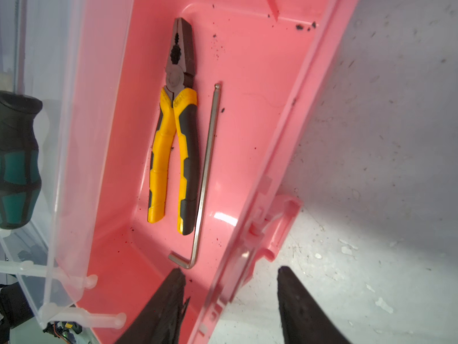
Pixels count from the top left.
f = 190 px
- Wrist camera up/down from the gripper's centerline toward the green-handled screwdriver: up
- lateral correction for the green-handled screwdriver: 18 cm left
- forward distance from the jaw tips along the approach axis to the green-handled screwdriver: 7 cm
